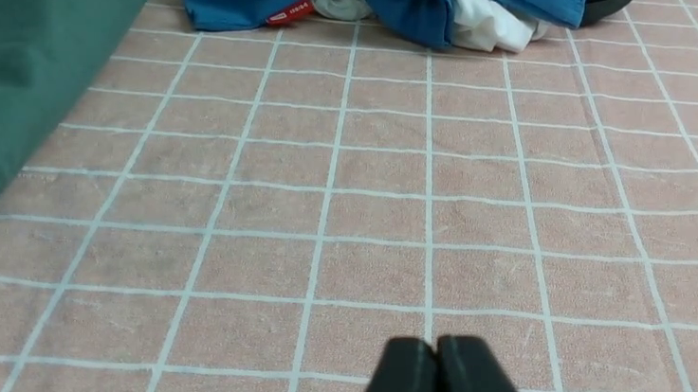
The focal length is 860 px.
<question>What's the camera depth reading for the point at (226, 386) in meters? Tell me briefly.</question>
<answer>From the viewpoint of this photo, the point at (226, 386) is 0.303m away.</answer>
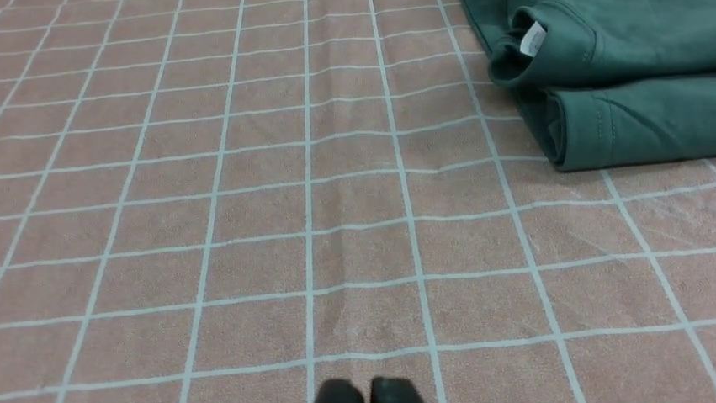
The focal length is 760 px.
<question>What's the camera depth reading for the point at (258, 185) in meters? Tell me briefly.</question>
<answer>From the viewpoint of this photo, the point at (258, 185) is 0.386m away.</answer>
